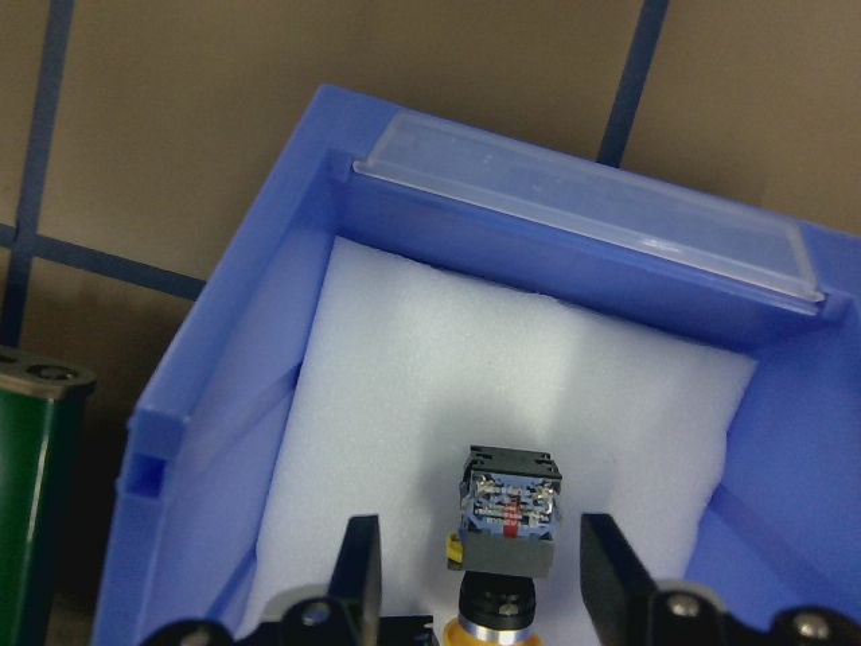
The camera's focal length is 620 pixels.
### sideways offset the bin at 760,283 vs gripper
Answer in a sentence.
To be in line with the bin at 760,283, the fingertips should slide 9.5 cm to the right.

